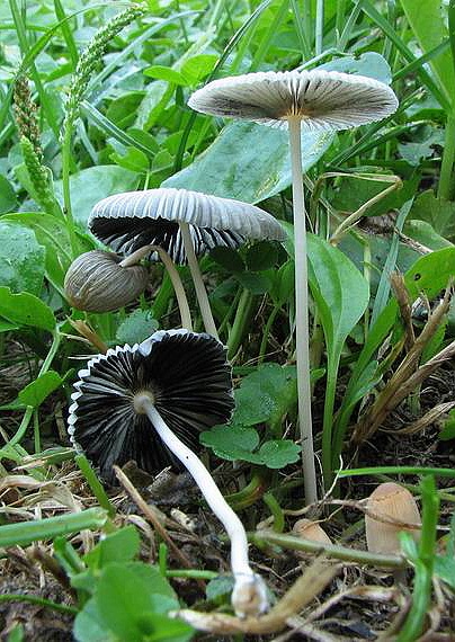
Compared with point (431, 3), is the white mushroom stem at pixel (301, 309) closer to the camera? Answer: yes
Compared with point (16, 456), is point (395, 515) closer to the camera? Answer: yes
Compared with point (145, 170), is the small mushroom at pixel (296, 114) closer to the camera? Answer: yes
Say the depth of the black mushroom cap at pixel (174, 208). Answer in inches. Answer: 8.6 inches
